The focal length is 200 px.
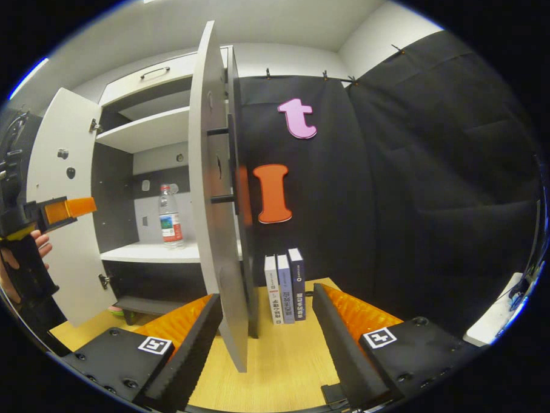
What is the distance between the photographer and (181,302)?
1.792ft

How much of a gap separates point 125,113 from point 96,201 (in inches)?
17.47

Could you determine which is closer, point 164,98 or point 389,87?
point 164,98

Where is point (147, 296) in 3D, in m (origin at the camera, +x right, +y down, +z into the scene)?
(-0.477, 0.391, 0.545)

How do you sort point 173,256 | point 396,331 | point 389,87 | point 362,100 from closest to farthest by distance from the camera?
point 396,331, point 173,256, point 389,87, point 362,100

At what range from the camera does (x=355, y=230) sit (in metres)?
1.006

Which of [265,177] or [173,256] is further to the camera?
[265,177]

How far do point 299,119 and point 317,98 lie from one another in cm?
23.1

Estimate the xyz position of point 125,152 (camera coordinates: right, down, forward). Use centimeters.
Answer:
(-65.1, -27.5, 63.4)

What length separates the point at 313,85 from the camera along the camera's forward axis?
99.6 cm

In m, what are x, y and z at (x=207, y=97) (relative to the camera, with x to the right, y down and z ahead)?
(-0.094, -0.180, 0.227)

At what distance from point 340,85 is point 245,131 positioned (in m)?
0.749

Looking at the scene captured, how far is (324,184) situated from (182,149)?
720 mm

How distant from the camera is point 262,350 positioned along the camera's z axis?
42.7 cm

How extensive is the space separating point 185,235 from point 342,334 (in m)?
0.791

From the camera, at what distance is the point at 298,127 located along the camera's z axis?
97.2 cm

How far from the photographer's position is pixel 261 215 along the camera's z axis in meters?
0.957

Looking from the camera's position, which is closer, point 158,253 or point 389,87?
point 158,253

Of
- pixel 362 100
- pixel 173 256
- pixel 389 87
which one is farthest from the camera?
pixel 362 100

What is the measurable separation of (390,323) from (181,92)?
0.839 metres

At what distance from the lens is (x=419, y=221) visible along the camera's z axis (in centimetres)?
76.4

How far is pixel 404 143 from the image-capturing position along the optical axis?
0.792 m

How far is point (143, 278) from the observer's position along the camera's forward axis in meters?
0.680
